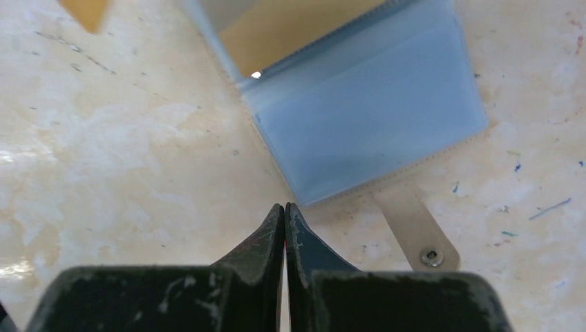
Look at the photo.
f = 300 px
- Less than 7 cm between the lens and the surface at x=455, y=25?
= no
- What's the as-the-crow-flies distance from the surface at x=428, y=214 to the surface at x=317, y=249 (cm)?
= 8.5
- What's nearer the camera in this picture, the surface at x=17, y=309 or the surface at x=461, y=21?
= surface at x=461, y=21
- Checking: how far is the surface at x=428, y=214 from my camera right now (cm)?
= 14.9
